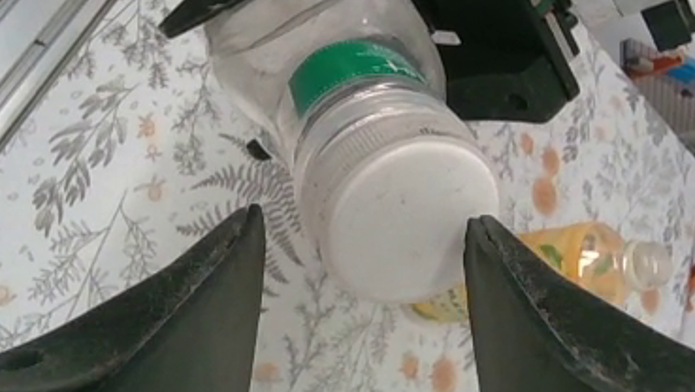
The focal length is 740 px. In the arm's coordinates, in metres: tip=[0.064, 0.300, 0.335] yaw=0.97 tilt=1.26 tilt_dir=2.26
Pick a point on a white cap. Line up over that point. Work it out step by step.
White cap: at (417, 204)
Spot straight below the gripper: (362, 230)
Error right in the image ~ 0.003 m
Error up in the image ~ 0.003 m
Image right, in the arm's axes = (cos(yaw), sin(yaw)) = (cos(0.97), sin(0.97)) = (0.565, 0.825)
Image up, in the arm's axes = (-sin(yaw), cos(yaw)) = (-0.825, 0.565)
Move = error right * image right + error up * image up = 0.003 * (0.565, 0.825) + 0.003 * (-0.825, 0.565) = (-0.001, 0.004) m
New position = tip + move = (0.064, 0.300) + (-0.001, 0.004) = (0.063, 0.304) m
Length of the move = sqrt((-0.001)**2 + 0.004**2) = 0.004 m
Lined up to begin with (within 0.02 m)? 0.004 < 0.02, so yes
